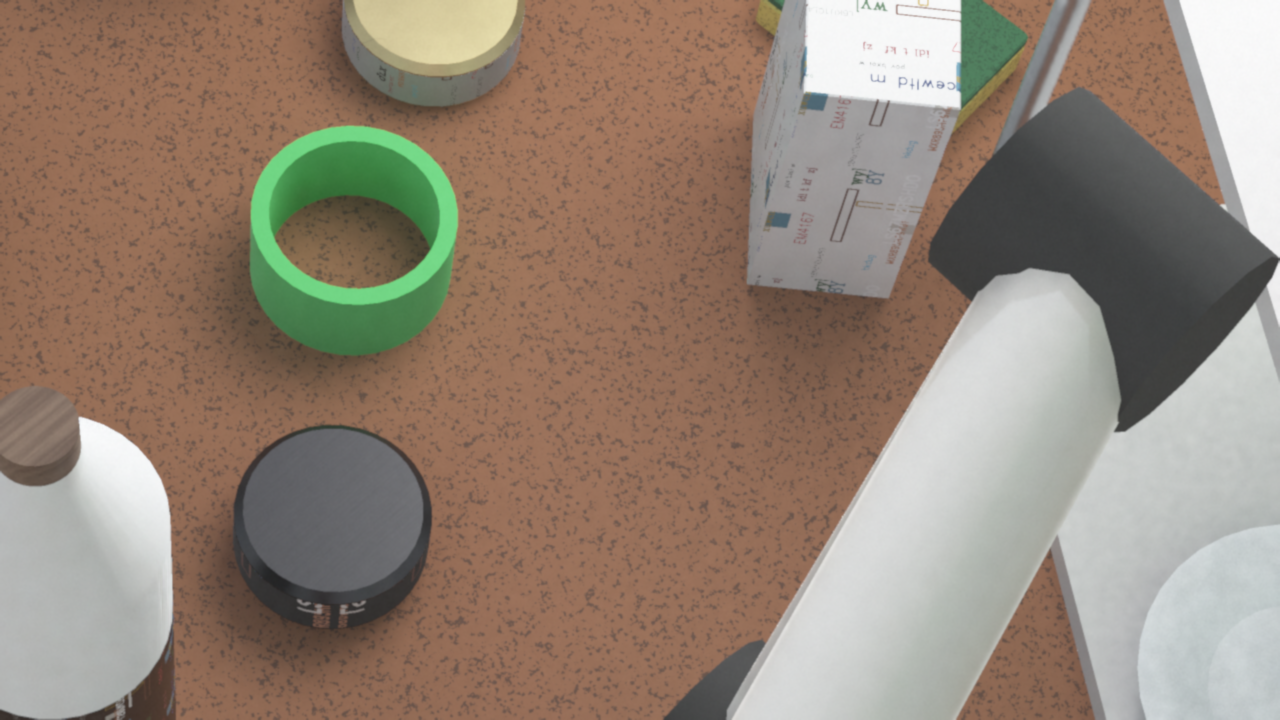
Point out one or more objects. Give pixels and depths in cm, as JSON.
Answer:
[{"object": "box", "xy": [849, 140], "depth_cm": 138.2}]

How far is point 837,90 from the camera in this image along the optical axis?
1353mm

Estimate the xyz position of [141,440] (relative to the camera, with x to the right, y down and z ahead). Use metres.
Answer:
(-0.220, 0.036, 1.425)

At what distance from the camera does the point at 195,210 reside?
58.35 inches

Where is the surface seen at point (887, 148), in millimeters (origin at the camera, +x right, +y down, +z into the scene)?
(106, -91, 1387)

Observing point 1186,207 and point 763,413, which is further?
point 763,413

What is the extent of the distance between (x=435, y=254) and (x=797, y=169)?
165 mm

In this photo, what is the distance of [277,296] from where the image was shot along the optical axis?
143.5 cm

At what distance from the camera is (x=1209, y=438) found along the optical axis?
147.2cm

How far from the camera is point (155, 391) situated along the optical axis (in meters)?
1.437

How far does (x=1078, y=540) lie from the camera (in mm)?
1440

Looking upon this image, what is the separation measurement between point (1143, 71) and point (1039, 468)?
709 millimetres

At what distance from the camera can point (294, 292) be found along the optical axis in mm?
1420

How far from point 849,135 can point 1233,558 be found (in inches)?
10.14

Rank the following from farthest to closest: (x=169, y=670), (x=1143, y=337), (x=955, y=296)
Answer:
(x=955, y=296) → (x=169, y=670) → (x=1143, y=337)

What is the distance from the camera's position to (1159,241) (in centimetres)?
91.7

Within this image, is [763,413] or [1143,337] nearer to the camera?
[1143,337]

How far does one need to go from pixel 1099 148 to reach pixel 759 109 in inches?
23.40
